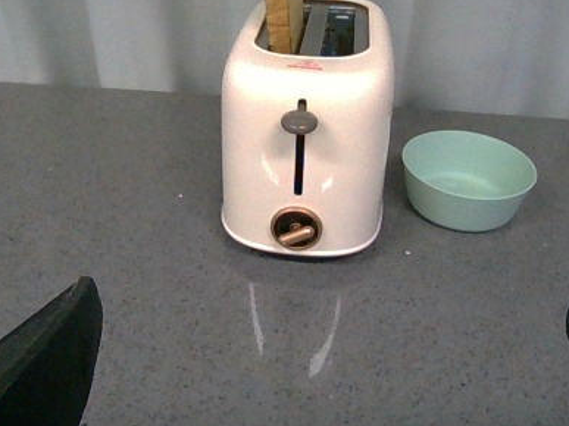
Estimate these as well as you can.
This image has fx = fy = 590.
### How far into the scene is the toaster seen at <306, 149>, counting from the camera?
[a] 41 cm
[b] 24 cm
[a] 41 cm

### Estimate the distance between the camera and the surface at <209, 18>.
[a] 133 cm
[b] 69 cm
[b] 69 cm

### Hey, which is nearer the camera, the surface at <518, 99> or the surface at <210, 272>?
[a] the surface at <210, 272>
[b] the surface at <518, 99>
[a] the surface at <210, 272>

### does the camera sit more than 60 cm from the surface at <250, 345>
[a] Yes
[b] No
[b] No

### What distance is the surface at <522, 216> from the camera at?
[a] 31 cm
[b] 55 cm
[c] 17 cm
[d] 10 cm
[b] 55 cm

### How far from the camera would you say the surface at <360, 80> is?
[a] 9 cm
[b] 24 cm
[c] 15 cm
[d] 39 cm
[d] 39 cm

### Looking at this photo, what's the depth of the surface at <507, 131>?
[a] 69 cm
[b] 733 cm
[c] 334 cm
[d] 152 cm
[a] 69 cm

